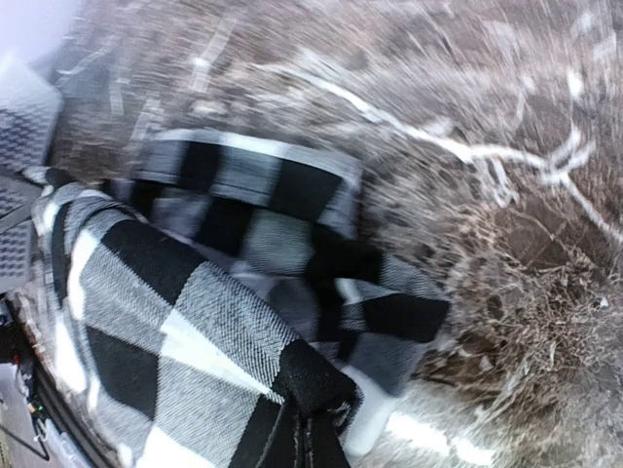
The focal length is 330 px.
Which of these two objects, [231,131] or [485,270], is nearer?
[485,270]

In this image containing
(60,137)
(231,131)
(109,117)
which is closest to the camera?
(231,131)

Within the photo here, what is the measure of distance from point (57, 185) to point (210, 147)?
98 mm

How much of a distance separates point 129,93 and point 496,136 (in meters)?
0.298

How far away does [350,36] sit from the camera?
0.545 feet

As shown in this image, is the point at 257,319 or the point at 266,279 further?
the point at 266,279

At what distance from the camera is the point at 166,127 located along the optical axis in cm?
22.9

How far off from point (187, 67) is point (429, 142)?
0.632ft

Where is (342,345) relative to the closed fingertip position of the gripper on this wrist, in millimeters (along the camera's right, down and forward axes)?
(16, -5, 42)

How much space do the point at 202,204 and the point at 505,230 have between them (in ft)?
0.521

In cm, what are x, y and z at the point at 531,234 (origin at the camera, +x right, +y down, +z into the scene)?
(9.6, 0.0, 11.8)

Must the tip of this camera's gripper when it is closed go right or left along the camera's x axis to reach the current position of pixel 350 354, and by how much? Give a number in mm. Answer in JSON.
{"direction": "right", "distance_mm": 20}

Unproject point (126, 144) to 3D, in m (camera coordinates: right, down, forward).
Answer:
(-0.153, -0.078, 0.255)

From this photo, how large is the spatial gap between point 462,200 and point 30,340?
1.748 ft

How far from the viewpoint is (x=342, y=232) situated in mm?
145

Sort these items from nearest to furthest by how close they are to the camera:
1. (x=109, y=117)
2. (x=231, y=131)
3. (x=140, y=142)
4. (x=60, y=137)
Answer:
1. (x=231, y=131)
2. (x=140, y=142)
3. (x=109, y=117)
4. (x=60, y=137)

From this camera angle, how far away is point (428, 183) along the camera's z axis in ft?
0.463

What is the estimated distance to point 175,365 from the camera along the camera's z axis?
10.5cm

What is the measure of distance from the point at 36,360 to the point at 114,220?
1.300 ft

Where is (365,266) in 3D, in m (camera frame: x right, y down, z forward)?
(0.027, 0.014, 0.140)

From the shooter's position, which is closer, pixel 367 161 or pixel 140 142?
pixel 367 161

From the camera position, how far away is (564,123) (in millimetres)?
113

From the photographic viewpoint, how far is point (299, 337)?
96 millimetres

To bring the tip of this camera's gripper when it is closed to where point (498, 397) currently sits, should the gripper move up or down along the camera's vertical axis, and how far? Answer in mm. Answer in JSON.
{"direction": "down", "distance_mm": 19}

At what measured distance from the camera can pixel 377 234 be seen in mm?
150

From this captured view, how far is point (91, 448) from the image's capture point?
0.259 meters

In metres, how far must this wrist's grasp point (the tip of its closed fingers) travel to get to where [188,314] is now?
0.047
